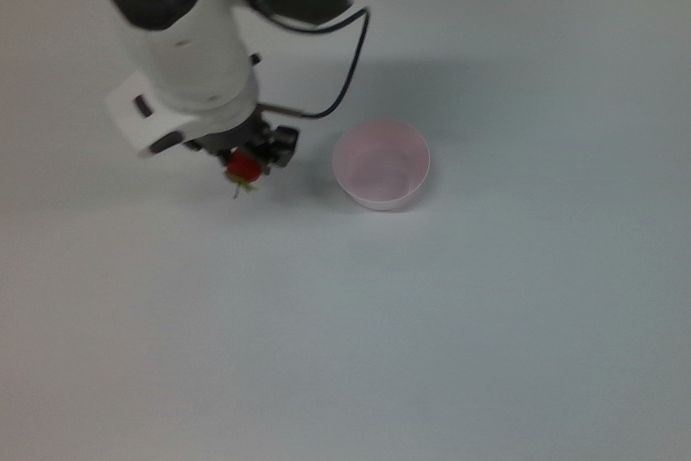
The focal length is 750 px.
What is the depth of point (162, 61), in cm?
55.4
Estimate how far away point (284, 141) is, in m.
0.768
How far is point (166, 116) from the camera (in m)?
0.641
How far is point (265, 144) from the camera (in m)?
0.820
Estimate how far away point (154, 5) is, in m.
0.519
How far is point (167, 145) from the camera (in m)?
0.658
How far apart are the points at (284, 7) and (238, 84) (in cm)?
7.5
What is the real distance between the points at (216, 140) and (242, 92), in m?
0.085
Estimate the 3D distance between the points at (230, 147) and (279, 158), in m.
0.076
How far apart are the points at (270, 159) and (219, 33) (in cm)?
27.1
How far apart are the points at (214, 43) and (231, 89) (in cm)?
7.3
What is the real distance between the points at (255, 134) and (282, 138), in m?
0.036
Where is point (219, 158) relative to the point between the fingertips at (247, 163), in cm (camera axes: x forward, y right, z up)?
-2.9, -2.3, 0.2
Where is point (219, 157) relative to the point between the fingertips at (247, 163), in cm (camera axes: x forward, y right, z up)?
-3.3, -2.2, 0.3
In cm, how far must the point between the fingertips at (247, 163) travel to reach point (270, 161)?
5.3
